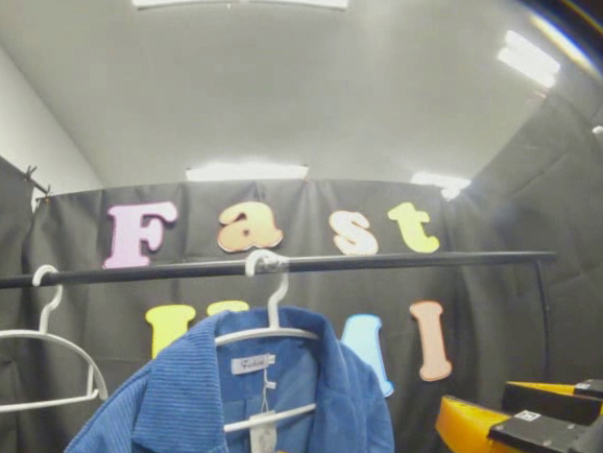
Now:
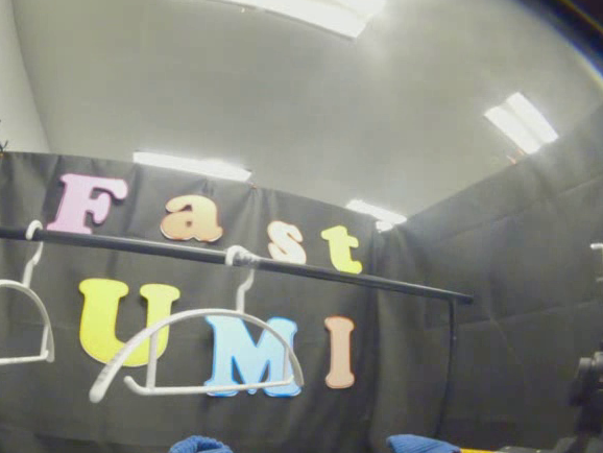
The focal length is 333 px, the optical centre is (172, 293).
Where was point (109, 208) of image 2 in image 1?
[162, 232]
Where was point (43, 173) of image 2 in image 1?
[91, 210]
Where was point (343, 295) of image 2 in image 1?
[425, 278]
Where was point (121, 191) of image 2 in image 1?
[170, 213]
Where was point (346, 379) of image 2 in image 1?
[443, 368]
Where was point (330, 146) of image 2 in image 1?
[371, 122]
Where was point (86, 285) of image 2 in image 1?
[152, 314]
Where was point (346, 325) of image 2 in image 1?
[434, 309]
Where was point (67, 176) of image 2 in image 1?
[114, 209]
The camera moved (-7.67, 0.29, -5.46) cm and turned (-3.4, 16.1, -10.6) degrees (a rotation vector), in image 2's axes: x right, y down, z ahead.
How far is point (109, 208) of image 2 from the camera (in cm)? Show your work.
Same point in image 1: (162, 232)
Lens distortion: too large to triangulate
Depth by eye ≈ 120.2 cm
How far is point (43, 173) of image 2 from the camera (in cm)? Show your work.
Same point in image 1: (91, 210)
Lens distortion: too large to triangulate
Depth by eye ≈ 119.8 cm
